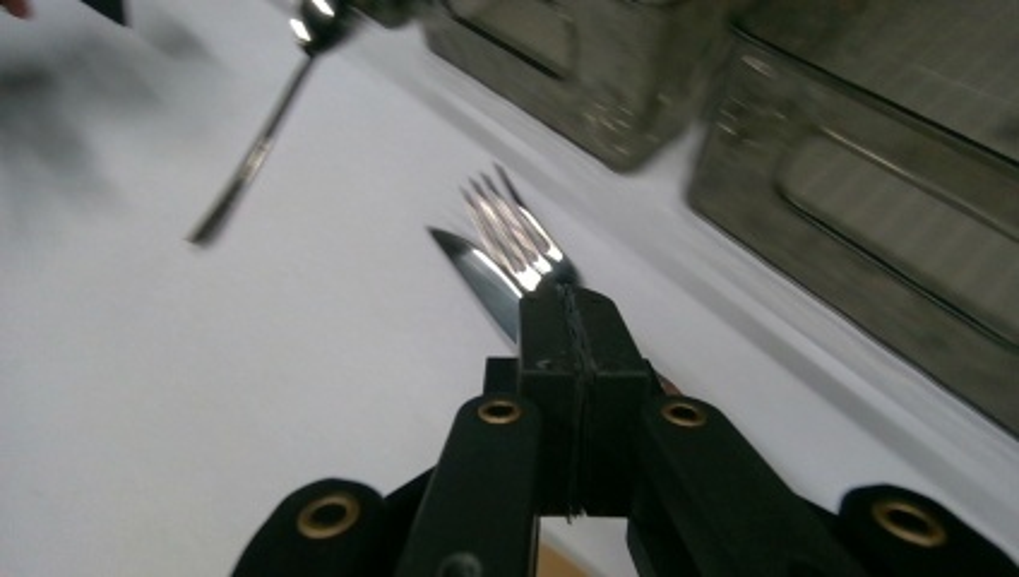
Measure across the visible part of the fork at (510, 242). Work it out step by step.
Real span ≈ 2.4 cm
Opposite edges: (490, 257), (536, 223)
Span in the image = √((536 - 490)² + (257 - 223)²) = 57 px
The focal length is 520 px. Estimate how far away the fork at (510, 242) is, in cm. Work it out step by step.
Distance from the camera = focal length · real span / span in the image = 520 · 2.4 / 57 = 21.9 cm
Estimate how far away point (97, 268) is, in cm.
22.8
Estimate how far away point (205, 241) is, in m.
0.229
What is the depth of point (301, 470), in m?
0.172
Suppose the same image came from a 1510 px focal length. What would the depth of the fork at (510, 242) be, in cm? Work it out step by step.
Distance from the camera = focal length · real span / span in the image = 1510 · 2.4 / 57 = 63.6 cm
